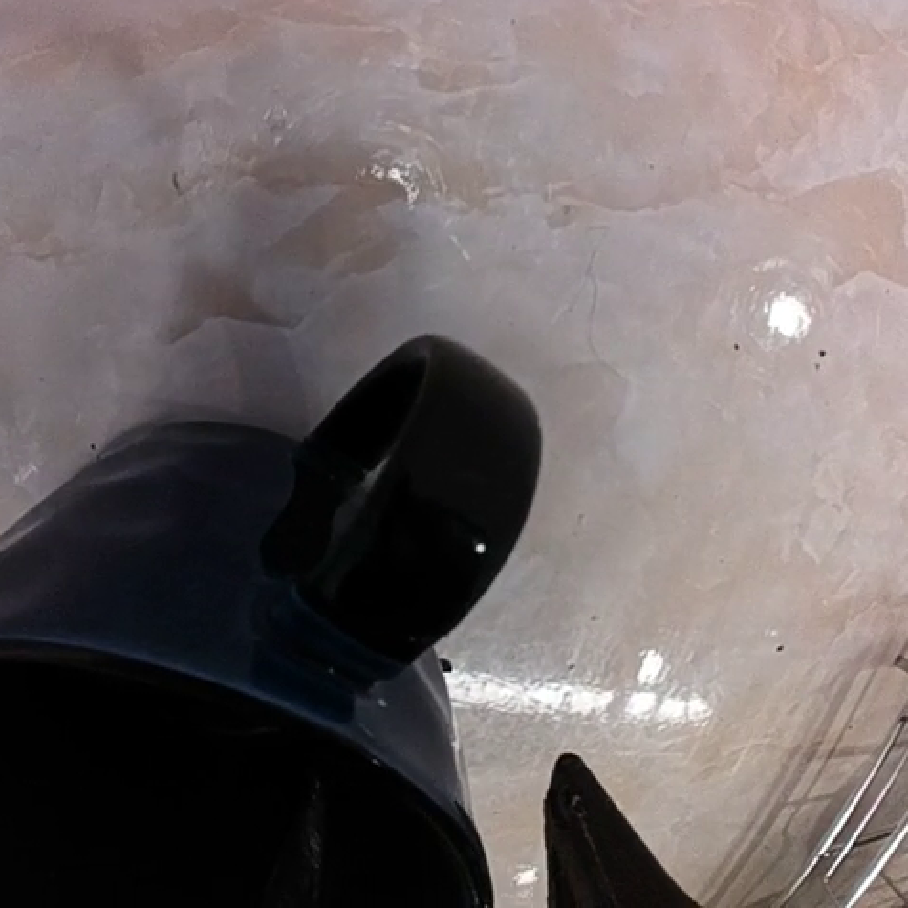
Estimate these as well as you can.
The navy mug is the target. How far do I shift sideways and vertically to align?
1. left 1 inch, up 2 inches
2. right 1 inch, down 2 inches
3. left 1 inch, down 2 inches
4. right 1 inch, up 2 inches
1
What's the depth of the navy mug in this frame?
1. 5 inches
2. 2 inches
2
